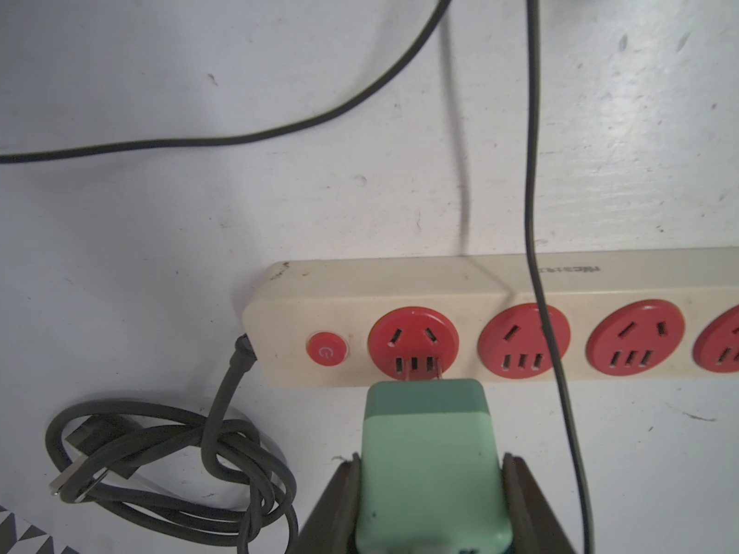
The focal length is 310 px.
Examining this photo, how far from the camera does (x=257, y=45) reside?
10.7cm

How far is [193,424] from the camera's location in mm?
193

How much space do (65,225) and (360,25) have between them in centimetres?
14.5

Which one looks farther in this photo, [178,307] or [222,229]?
[178,307]

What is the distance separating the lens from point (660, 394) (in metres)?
0.175

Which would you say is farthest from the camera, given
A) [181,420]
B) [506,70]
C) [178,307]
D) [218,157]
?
[181,420]

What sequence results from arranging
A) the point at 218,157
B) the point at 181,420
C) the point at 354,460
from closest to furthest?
the point at 354,460
the point at 218,157
the point at 181,420

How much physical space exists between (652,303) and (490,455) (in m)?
0.088

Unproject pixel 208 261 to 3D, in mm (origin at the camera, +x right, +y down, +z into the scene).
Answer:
(-72, -6, 149)

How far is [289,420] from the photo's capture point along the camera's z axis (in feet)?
0.684

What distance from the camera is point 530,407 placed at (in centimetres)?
18.2

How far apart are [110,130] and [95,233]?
0.047 metres

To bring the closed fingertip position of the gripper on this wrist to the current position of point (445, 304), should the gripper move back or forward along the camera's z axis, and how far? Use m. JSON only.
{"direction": "forward", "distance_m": 0.023}

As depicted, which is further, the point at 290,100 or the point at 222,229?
the point at 222,229

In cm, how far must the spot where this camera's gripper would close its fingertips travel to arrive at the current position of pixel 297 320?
6.2

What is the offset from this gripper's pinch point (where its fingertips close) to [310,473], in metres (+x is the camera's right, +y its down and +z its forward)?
(-0.054, 0.087, 0.145)

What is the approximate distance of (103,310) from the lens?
170mm

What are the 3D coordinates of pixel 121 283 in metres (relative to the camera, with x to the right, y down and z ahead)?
(-0.117, 0.004, 0.161)

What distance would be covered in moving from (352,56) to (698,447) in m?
0.325

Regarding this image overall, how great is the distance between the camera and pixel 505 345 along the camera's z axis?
0.391 feet

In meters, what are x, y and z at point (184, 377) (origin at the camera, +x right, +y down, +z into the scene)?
(-0.108, 0.056, 0.192)

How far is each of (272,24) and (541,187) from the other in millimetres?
107

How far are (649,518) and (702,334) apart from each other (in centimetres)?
27.6

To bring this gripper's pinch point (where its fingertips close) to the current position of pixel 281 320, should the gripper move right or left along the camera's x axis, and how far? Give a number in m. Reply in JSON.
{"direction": "left", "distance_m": 0.043}

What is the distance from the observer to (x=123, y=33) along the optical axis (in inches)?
4.31

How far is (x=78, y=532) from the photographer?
318 mm

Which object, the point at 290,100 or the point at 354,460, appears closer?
the point at 354,460
